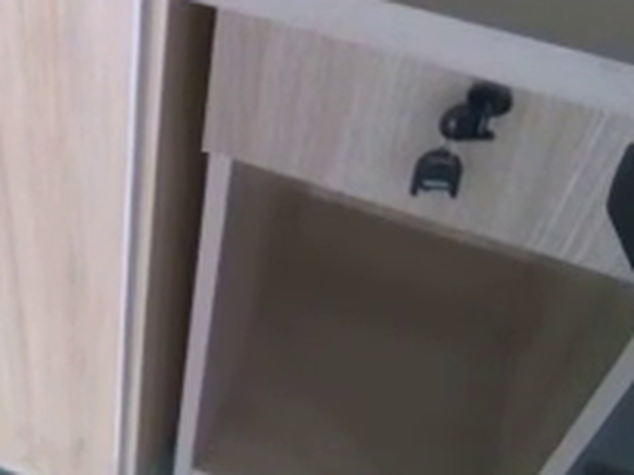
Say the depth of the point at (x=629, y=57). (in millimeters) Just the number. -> 477
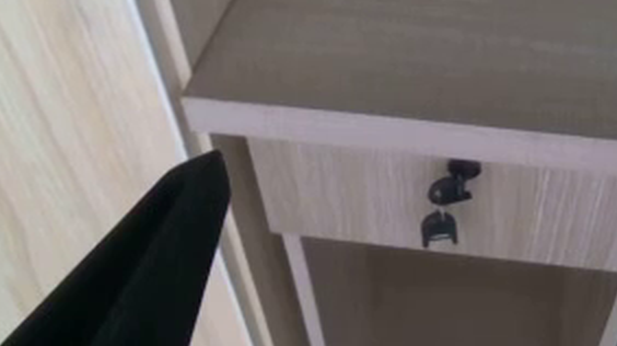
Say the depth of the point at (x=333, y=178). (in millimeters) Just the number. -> 475
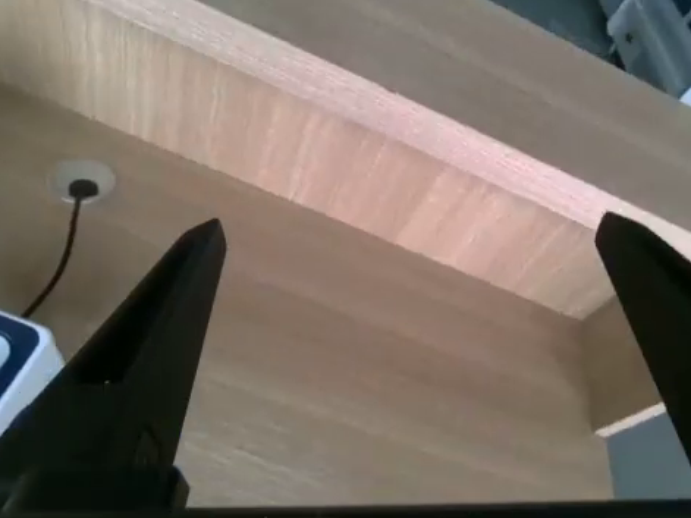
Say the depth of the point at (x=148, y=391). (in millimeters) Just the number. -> 83
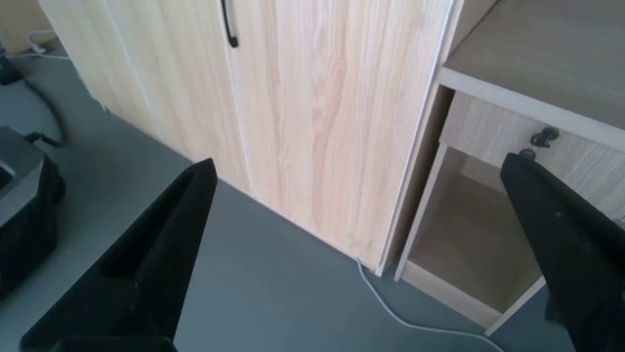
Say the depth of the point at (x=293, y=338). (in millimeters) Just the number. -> 905
